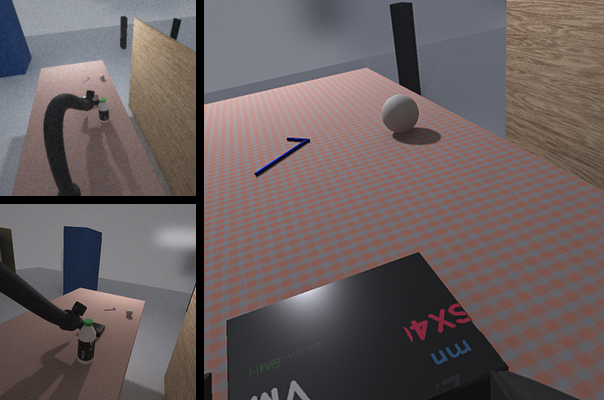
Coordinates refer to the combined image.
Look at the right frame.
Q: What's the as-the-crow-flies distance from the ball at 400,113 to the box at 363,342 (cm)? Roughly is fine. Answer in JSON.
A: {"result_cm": 28}
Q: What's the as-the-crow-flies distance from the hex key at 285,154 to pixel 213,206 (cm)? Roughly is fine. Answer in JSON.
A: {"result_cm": 10}
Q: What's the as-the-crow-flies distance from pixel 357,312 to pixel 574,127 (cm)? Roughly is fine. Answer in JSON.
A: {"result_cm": 67}
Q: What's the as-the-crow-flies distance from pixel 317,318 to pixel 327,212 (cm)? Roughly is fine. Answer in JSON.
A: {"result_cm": 13}
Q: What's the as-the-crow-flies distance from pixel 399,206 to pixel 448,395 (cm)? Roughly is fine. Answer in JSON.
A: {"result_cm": 17}
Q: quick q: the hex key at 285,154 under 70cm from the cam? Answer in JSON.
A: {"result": true}
